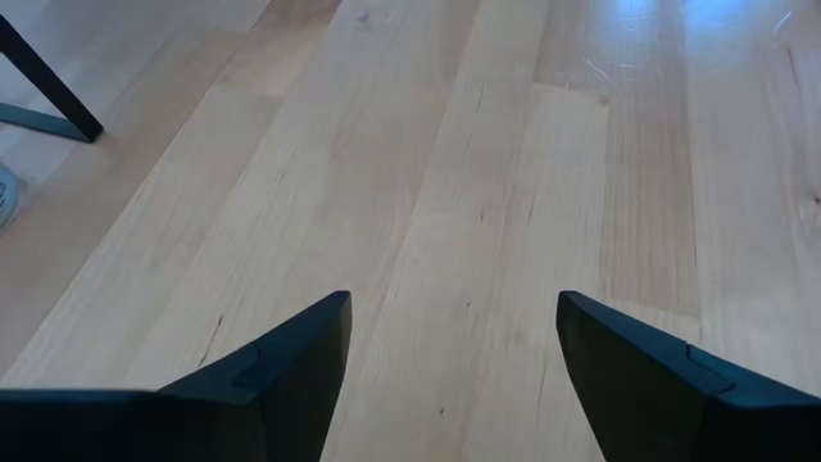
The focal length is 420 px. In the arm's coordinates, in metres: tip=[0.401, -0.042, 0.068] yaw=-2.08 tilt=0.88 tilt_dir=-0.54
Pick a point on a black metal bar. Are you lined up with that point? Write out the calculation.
Black metal bar: at (81, 127)
Going straight down, the gripper lands at: (431, 370)
Gap right in the picture ≈ -0.183 m
Gap up in the picture ≈ 0.118 m
Picture right, in the arm's axes = (cos(yaw), sin(yaw)) = (cos(-2.08), sin(-2.08)) = (-0.487, -0.873)
Picture up, in the arm's axes = (-sin(yaw), cos(yaw)) = (0.873, -0.487)
Move = gap right × picture right + gap up × picture up = -0.183 × (-0.487, -0.873) + 0.118 × (0.873, -0.487) = (0.192, 0.102) m
Goal = tip + move = (0.401, -0.042) + (0.192, 0.102) = (0.593, 0.060) m
Length of the move = √(0.192² + 0.102²) = 0.217 m
Lined up (within 0.02 m)? 0.217 ≥ 0.02, so no
